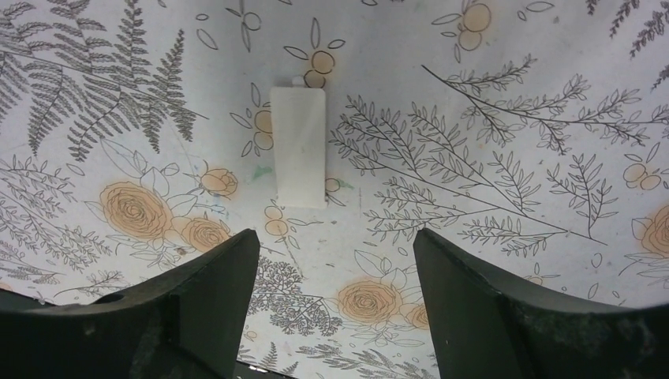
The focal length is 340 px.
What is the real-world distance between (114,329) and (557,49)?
0.163m

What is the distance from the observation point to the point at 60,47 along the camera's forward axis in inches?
5.69

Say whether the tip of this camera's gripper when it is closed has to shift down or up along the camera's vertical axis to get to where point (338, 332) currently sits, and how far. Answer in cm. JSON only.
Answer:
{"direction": "down", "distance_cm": 7.7}

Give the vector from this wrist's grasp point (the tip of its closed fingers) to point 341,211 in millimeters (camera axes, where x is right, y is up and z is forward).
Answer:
(3, 9, 30)

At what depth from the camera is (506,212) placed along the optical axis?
0.173 meters

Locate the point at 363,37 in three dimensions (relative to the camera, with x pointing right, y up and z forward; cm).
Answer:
(1.0, 6.1, 13.4)

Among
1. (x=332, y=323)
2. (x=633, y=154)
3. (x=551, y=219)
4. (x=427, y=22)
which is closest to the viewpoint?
(x=427, y=22)

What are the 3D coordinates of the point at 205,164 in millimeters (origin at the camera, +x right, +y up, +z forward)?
(-66, 14, 170)

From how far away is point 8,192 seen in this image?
0.622 ft

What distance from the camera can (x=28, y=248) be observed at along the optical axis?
0.213 metres

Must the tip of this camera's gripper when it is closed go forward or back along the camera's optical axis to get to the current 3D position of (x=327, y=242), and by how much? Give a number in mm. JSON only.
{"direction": "forward", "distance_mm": 42}

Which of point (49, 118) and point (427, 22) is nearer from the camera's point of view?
point (427, 22)

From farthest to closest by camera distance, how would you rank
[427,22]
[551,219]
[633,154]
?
[551,219]
[633,154]
[427,22]

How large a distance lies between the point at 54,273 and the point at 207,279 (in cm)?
20.3

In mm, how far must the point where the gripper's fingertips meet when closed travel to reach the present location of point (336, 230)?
37

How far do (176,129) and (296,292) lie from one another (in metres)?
0.119

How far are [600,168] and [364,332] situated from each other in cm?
16.7

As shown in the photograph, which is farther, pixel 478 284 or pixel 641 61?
pixel 641 61

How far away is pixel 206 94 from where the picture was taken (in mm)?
151

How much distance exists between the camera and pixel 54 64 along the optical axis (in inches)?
5.84

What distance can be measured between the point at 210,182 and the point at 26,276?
0.542 feet

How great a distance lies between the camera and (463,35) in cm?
13.1

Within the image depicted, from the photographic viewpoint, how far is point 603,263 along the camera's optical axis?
0.185 m

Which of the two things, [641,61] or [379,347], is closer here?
[641,61]

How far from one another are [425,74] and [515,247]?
0.354ft

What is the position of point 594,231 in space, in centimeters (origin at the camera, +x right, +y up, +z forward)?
(13.3, -2.0, 17.5)

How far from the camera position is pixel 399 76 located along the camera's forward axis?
14.1 centimetres
